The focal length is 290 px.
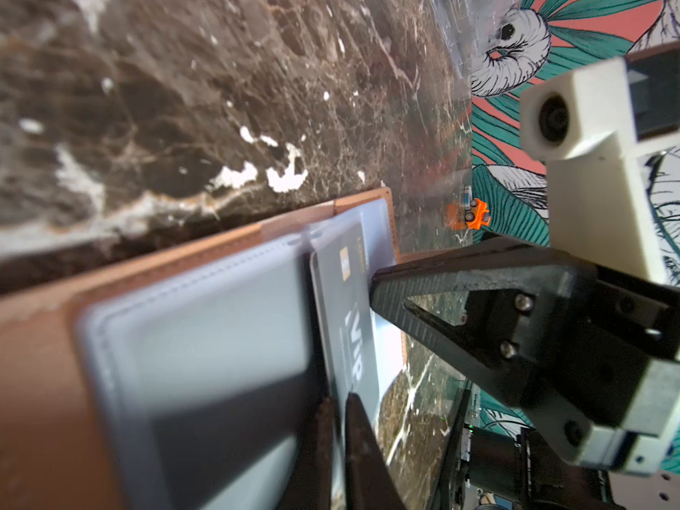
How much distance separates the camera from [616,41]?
508mm

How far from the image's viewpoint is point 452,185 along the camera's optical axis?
0.372 metres

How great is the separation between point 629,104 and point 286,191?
127 millimetres

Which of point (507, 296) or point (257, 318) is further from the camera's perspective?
point (507, 296)

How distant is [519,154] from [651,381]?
2.005 ft

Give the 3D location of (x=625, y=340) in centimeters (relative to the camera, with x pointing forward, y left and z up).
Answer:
(10.4, -10.2, -2.9)

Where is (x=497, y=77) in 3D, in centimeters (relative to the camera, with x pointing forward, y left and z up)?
(60.2, -33.6, 35.3)

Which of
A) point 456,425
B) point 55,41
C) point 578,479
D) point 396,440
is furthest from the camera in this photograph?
point 456,425

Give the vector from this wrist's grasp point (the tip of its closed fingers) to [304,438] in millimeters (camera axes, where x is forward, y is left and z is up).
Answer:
(-21, 8, 3)

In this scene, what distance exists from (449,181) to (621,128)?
0.258 metres

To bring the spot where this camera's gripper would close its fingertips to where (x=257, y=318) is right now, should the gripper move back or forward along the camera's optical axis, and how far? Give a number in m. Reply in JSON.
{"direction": "back", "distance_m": 0.020}

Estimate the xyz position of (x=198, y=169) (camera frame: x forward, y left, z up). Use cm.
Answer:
(6.8, 3.4, 1.9)

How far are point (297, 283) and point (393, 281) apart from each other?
0.056m

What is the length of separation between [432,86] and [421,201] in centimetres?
11.7

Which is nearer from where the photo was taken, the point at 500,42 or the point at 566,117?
the point at 566,117

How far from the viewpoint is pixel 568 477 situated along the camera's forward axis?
302 mm

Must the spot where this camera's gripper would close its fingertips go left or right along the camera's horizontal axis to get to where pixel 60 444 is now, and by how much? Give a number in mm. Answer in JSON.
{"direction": "left", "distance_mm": 43}

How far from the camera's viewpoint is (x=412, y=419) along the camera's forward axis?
0.731 ft

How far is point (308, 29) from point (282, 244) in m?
0.079

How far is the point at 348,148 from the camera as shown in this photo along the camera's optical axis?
0.133 meters

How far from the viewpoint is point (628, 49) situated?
0.500 metres

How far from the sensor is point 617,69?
102 mm

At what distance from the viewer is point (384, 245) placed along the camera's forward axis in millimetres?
155

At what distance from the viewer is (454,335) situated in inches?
5.58

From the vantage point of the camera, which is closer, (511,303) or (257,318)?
(257,318)

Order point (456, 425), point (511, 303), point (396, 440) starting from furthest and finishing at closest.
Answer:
1. point (456, 425)
2. point (396, 440)
3. point (511, 303)

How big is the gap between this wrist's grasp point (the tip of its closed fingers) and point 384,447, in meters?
0.103
